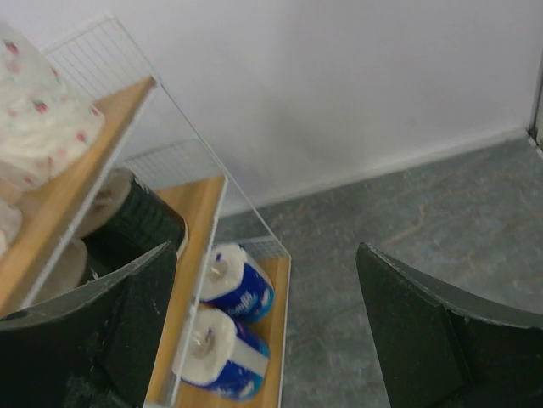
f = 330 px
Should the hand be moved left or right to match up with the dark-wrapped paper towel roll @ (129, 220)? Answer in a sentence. For the dark-wrapped paper towel roll @ (129, 220), it's left.
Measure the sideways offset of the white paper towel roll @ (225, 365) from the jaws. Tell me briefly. Maybe 5.6 centimetres to the left.
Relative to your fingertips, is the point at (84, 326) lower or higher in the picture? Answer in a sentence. The point at (84, 326) is lower in the picture.
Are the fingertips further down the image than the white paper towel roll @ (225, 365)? No.
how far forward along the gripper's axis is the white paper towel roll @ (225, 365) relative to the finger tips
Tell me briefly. 4.0 centimetres from the fingertips.
